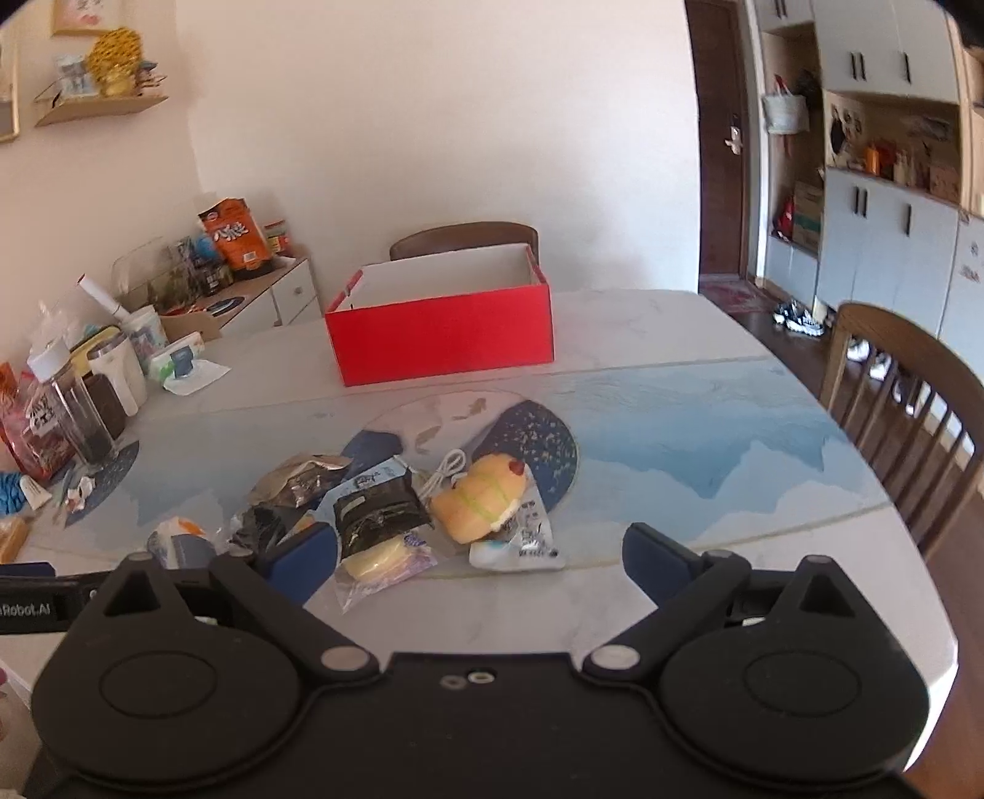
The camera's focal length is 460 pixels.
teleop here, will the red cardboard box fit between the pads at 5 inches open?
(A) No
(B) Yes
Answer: A
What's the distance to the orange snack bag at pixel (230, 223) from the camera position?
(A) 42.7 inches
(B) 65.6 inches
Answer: A
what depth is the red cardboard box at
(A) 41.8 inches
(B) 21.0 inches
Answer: B
